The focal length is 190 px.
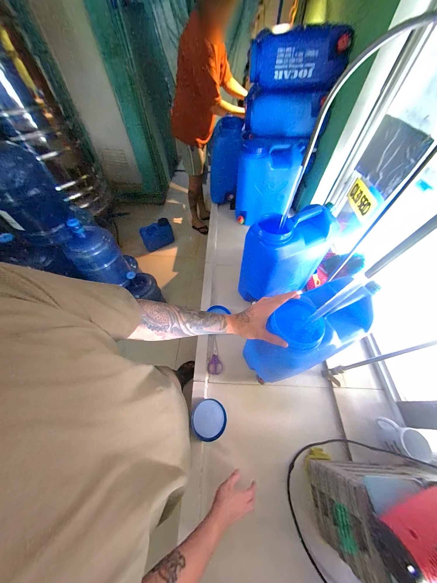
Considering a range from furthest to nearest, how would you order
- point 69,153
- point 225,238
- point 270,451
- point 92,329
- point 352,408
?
point 69,153 > point 225,238 > point 352,408 > point 270,451 > point 92,329

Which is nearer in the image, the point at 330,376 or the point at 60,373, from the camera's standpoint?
the point at 60,373

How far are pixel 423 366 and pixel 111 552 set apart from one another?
971mm

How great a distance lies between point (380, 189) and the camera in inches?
31.20

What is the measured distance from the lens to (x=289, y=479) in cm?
58.5

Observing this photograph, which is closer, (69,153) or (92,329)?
(92,329)

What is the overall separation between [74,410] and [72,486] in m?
0.056

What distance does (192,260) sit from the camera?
1.938 meters

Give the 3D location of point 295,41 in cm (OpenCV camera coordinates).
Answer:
(33.0, -107.3, 80.0)

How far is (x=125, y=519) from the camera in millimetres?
179

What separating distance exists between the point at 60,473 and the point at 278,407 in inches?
26.36

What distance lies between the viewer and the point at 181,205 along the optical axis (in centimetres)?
237.6

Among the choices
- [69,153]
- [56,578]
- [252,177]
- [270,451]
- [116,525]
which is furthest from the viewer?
[69,153]

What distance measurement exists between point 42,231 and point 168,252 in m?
1.139

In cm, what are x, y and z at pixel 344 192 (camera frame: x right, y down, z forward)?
(70.2, -55.3, 104.1)

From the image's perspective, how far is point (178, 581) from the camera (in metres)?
0.311

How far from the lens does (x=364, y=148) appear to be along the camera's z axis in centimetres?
90.4

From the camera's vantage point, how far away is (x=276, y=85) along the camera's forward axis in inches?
35.63

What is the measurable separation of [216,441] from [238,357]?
0.290m

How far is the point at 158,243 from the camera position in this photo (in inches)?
80.25

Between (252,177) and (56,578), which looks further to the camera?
(252,177)

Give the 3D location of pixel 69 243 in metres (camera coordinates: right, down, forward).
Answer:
(-0.757, -0.244, 0.944)

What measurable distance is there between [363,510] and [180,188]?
2.807m
